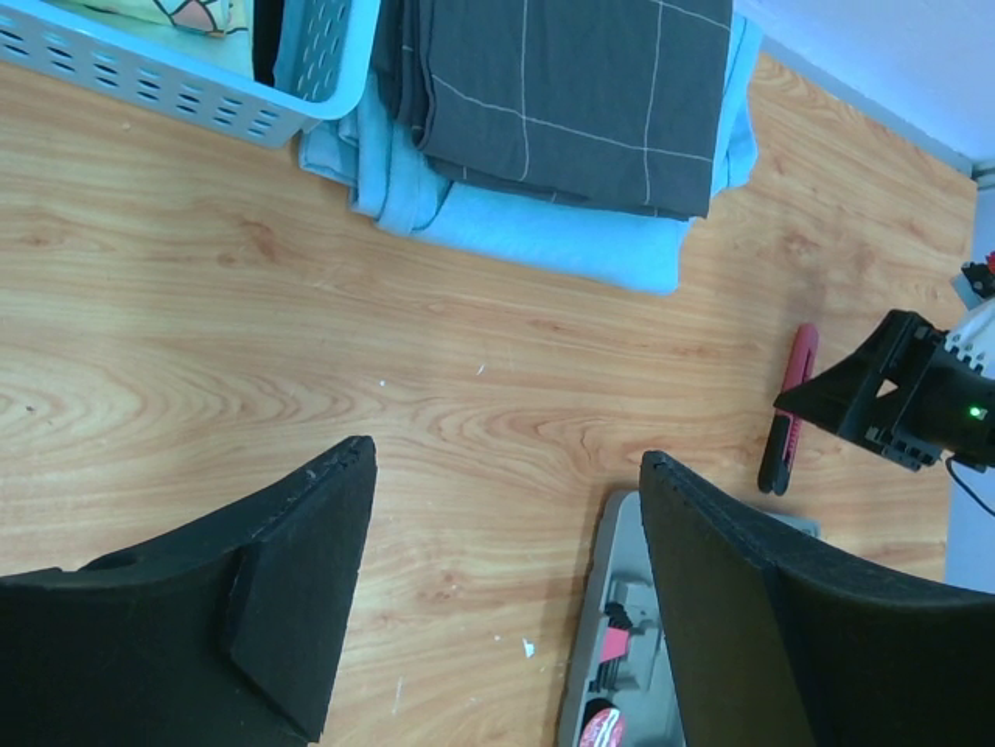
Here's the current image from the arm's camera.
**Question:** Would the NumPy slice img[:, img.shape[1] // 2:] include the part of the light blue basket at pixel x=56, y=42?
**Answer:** No.

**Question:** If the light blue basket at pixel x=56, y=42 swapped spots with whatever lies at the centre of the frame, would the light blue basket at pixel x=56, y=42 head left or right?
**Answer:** Right.

